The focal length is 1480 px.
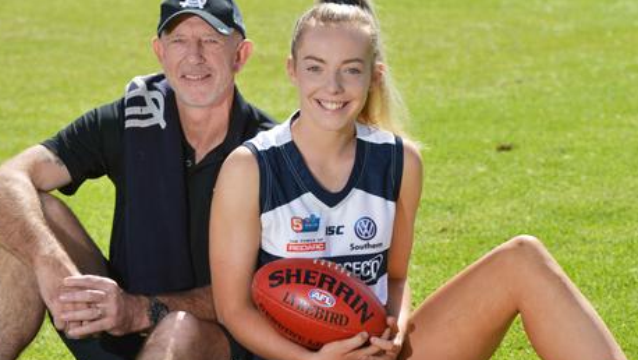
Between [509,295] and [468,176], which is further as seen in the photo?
[468,176]

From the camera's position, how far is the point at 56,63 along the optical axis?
13.6m

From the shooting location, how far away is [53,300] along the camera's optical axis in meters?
4.88

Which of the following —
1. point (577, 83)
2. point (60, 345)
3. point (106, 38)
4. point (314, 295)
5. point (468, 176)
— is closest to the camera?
point (314, 295)

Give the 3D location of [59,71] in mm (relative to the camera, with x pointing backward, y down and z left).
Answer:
(-13154, -962, 2314)

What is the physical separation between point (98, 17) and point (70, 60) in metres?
2.67

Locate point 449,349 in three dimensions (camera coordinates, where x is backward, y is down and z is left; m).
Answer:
(-4.90, 0.56, -0.43)

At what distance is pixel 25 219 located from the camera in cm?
508

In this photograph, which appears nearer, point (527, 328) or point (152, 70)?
point (527, 328)

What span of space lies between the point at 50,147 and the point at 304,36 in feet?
3.76

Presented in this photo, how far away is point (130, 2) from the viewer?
1731 cm

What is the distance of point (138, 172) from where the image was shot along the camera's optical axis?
5274 mm

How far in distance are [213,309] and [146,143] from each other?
2.16ft

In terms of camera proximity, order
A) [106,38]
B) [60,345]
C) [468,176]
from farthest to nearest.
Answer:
1. [106,38]
2. [468,176]
3. [60,345]

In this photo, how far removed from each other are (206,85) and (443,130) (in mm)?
5370

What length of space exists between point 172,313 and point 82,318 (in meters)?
0.29

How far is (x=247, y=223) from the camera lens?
4755mm

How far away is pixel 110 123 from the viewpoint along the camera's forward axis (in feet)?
17.6

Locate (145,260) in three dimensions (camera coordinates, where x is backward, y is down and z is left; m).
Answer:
(-5.22, 0.28, 0.61)

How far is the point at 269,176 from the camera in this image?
189 inches

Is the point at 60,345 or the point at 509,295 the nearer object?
the point at 509,295

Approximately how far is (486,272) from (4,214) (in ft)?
5.49

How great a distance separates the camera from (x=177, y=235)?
5.19 m
